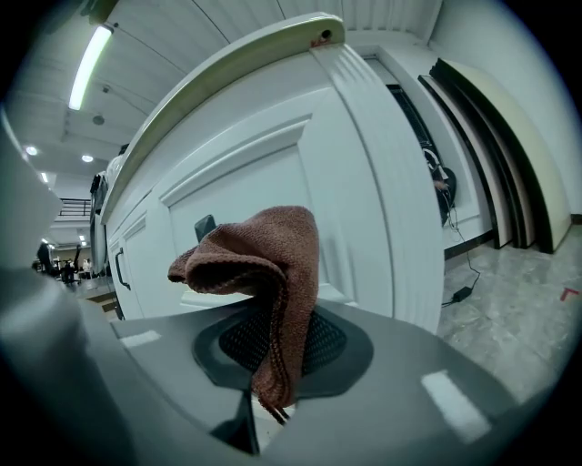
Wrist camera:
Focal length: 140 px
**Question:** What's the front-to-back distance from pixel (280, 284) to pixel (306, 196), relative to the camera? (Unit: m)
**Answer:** By about 0.032 metres.

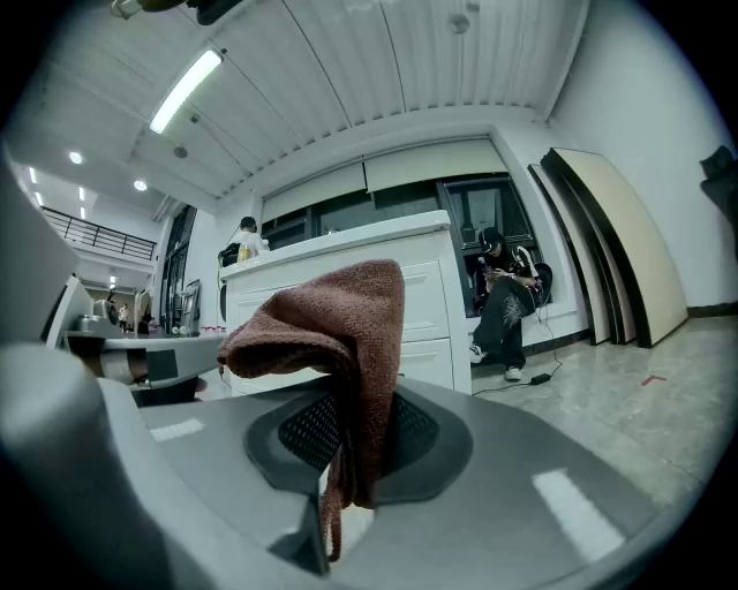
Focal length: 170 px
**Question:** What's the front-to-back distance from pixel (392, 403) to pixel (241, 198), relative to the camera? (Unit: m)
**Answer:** By about 2.407 metres.

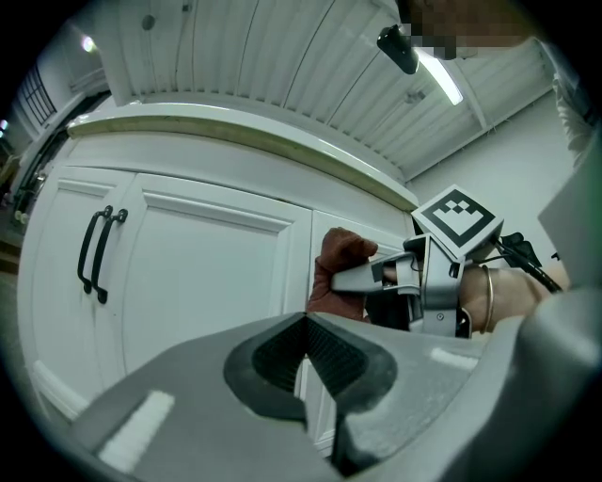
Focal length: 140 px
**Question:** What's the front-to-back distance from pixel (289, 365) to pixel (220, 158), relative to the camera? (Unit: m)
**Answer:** By about 0.112 metres.

